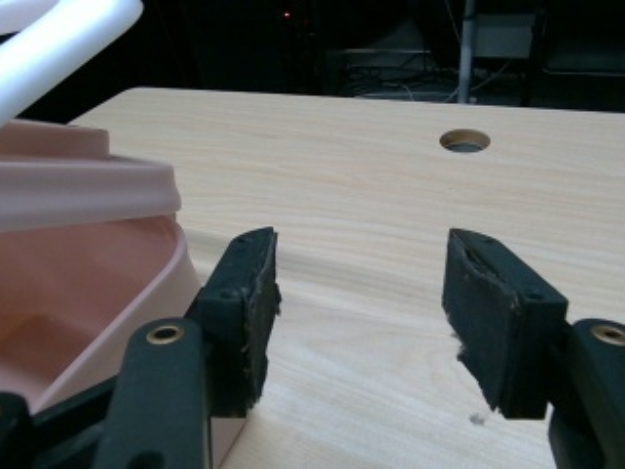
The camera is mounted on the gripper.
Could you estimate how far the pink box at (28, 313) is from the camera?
Around 317 mm.
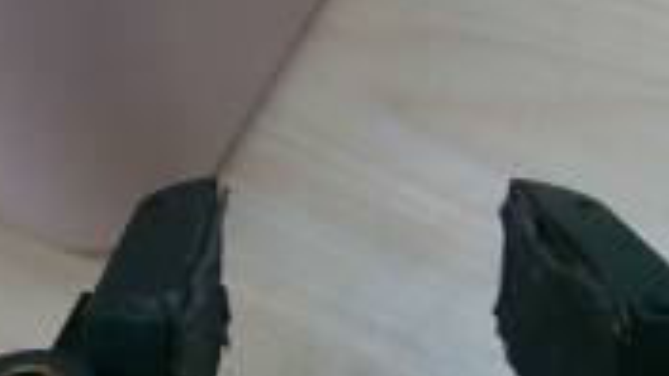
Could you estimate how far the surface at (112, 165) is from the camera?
Around 123 mm.
